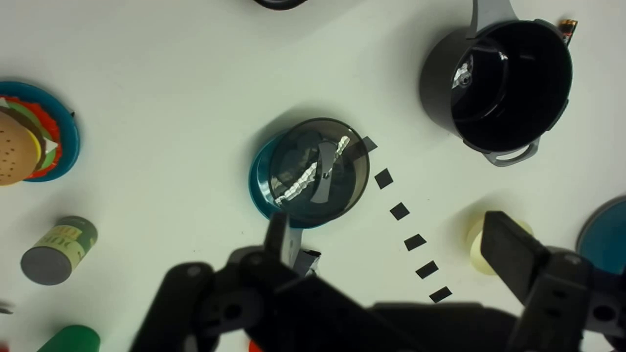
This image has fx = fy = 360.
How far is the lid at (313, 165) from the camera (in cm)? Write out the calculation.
Actual span: about 10.9 cm
Opposite edges: (282, 138), (356, 202)
Span in the image = sqrt((356 - 282)^2 + (202 - 138)^2) = 98 px
Distance from the camera = focal length * actual span / span in the image = 360 * 10.9 / 98 = 40.0 cm
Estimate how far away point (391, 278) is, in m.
0.477
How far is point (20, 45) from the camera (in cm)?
32.2
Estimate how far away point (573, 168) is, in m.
0.452
